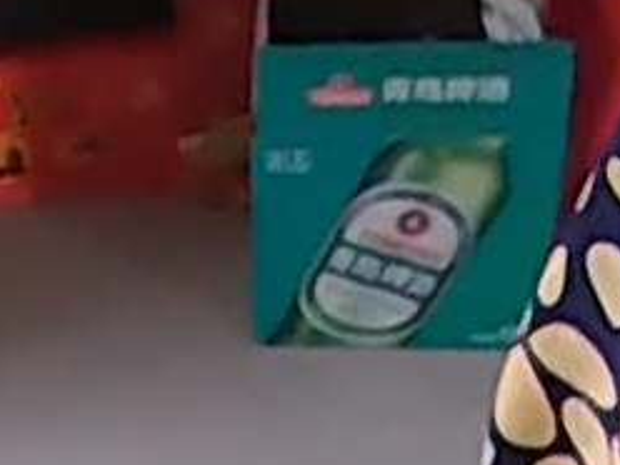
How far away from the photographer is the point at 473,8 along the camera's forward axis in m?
1.654

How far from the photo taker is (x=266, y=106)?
62.53 inches

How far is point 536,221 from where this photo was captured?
66.98 inches

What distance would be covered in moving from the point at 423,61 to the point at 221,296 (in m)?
0.347

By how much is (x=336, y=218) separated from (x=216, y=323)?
0.190 metres

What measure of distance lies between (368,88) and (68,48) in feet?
1.266

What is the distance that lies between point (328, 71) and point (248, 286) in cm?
29.6

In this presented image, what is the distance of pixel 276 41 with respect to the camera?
1.577 metres

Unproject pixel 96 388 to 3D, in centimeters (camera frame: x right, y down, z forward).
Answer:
(-21.2, 15.6, 172.8)

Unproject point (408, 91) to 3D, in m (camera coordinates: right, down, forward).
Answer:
(0.087, -0.126, 1.595)

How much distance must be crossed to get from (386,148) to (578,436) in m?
1.264

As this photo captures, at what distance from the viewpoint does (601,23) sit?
1784 millimetres

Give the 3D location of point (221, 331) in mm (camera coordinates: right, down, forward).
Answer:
(-89, 99, 1757)

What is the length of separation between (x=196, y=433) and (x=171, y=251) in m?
0.234

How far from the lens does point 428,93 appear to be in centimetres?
159.5

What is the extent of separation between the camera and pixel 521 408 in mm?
365

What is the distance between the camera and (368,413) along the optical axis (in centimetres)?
169.8

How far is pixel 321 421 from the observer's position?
5.569 ft
